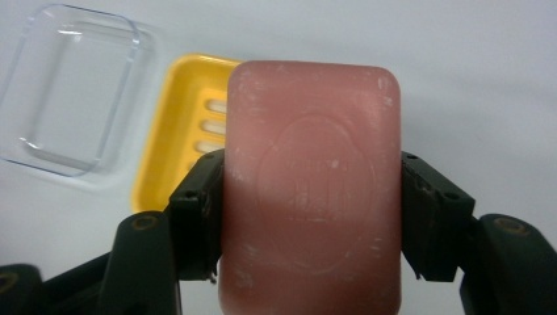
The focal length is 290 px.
Which is nearer to the camera, would you say: the point at (329, 267) or the point at (68, 78)?

The point at (329, 267).

As seen in the photo, which lies farther from the camera: the pink soap bar at pixel (311, 190) or the point at (502, 108)?

The point at (502, 108).

How much distance separates the camera from the point at (355, 50)? Use cm.

23.6 cm.

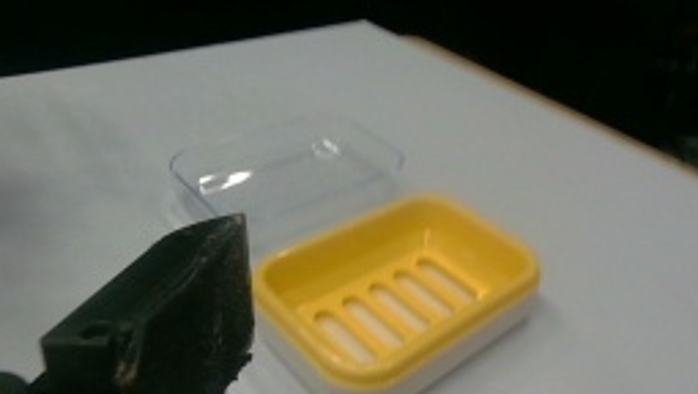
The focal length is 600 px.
Which is nearer to the camera, would you say: the dish at pixel (395, 296) or the point at (576, 72)?

The dish at pixel (395, 296).

As seen in the photo, which lies farther from the camera: the point at (343, 45) or the point at (584, 280)?

The point at (343, 45).

How much distance separates the camera from the point at (247, 56)? Use cm.

60.5 cm.

